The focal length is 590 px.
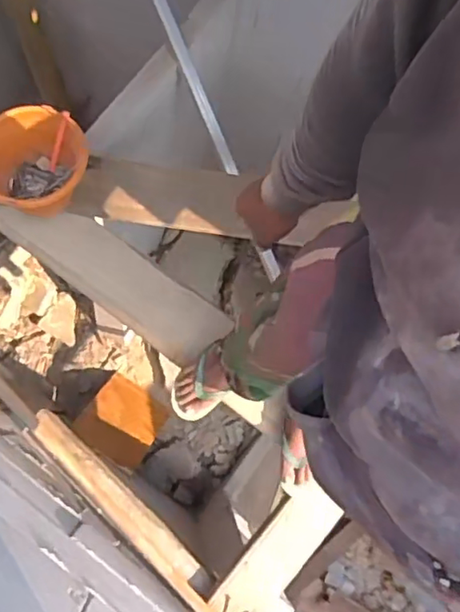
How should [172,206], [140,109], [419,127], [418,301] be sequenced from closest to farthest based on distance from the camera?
[419,127]
[418,301]
[172,206]
[140,109]

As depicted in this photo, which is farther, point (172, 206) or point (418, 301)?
point (172, 206)

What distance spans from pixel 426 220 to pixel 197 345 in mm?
1157

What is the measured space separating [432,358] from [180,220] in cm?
127.2

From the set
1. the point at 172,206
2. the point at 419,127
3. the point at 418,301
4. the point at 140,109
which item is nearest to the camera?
the point at 419,127

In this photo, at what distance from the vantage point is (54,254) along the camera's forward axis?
142.6cm

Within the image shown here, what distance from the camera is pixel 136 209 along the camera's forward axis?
148.3cm

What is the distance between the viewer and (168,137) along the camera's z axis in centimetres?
183.0

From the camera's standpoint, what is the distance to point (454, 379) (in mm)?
258

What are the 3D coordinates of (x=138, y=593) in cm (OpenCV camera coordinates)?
(-19.8, 60.4, 125.9)

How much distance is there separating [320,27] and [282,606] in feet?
5.702

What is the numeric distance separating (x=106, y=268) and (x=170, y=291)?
0.167 meters

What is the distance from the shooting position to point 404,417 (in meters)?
0.307

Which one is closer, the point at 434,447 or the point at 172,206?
the point at 434,447

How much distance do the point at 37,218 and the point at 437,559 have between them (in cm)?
131.0

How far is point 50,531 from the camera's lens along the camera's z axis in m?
1.217

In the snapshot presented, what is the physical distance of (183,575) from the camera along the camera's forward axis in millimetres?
1361

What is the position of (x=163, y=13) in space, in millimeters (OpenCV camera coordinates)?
(-196, -857, 1686)

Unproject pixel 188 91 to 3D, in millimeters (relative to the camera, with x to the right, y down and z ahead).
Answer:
(-131, -661, 1786)

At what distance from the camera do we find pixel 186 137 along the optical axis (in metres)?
1.854

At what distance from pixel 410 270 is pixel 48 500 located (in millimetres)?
1344

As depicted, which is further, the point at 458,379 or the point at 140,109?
the point at 140,109

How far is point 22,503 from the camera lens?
1.245 meters
